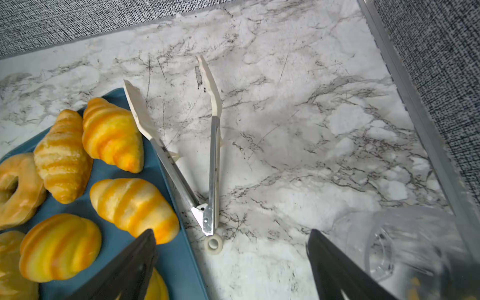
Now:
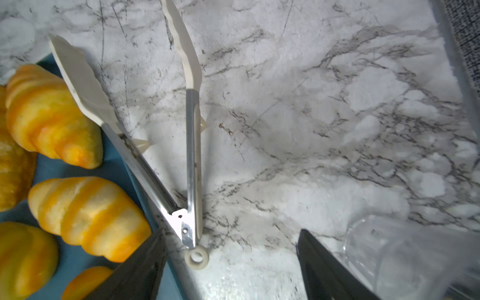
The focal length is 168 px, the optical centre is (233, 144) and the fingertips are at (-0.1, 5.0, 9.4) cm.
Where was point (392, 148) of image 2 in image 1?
[364, 162]
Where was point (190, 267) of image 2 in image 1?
[207, 253]
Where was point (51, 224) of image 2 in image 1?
[107, 211]
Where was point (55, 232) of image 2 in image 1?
[109, 217]
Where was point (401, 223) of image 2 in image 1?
[376, 221]
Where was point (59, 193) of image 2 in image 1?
[115, 187]
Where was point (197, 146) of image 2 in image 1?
[218, 156]
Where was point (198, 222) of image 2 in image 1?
[216, 216]
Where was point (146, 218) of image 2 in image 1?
[175, 212]
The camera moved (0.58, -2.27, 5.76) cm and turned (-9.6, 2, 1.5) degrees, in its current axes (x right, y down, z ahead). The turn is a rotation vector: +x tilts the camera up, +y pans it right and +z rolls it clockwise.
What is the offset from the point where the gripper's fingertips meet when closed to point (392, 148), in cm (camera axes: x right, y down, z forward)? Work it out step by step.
Match in image 1: (364, 162)
Lens distortion: small
Corrected for the turn = (364, 162) rotated by (9.6, -2, -1.5) degrees = (355, 130)
Shift in x = 355 − 392 = -37 px
Pixels from centre = 355 − 233 = 122 px
Depth = (focal length × move right − pixels from centre × move ahead) / shift = (168 × 0.58 − 122 × 5.76) / (-37) = (97.44 − 702.72) / (-37) = -605.28 / (-37) = 16.4 cm
Right of the camera ≈ 15.7 cm
Down from the camera ≈ 0.4 cm
From the fingertips = (right, down, depth) − fingertips = (15.7, 0.4, 16.4) − (-0.1, 5.0, 9.4) = (15.8, -4.6, 7.0) cm
Between the fingers? no
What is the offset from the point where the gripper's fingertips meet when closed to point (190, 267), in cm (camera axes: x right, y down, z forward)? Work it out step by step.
Match in image 1: (207, 253)
Lens distortion: small
Corrected for the turn = (207, 253) rotated by (9.6, -2, -1.5) degrees = (206, 218)
Shift in y = 218 − 267 = -49 px
Pixels from centre = 218 − 144 = 74 px
Depth = (focal length × move down − pixels from centre × move ahead) / shift = (168 × (-2.27) − 74 × 5.76) / (-49) = (-381.36 − 426.24) / (-49) = -807.6 / (-49) = 16.5 cm
Right of the camera ≈ -4.2 cm
Down from the camera ≈ 11.4 cm
From the fingertips = (right, down, depth) − fingertips = (-4.2, 11.4, 16.5) − (-0.1, 5.0, 9.4) = (-4.1, 6.4, 7.1) cm
Between the fingers? no
